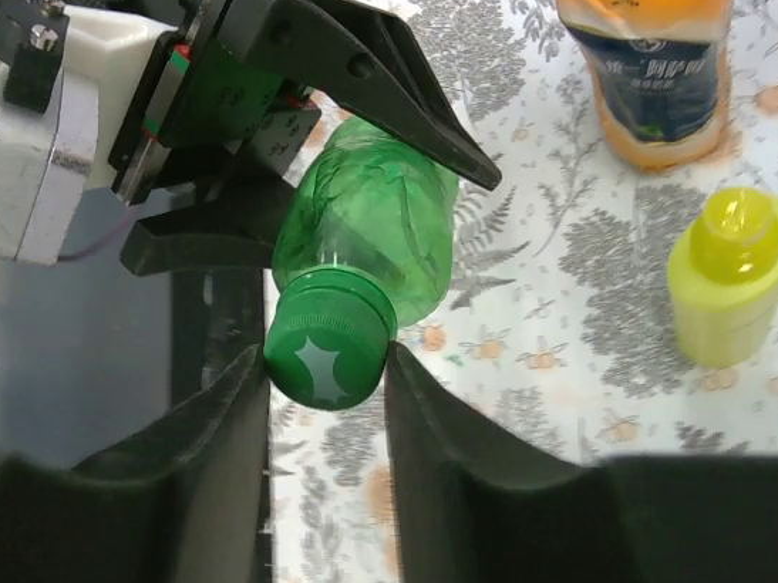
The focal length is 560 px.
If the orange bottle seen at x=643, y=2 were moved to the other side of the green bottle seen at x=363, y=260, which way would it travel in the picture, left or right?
Left
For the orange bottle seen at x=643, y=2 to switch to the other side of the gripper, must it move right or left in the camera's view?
Left
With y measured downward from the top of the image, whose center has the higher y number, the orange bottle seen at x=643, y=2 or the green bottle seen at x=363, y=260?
The green bottle
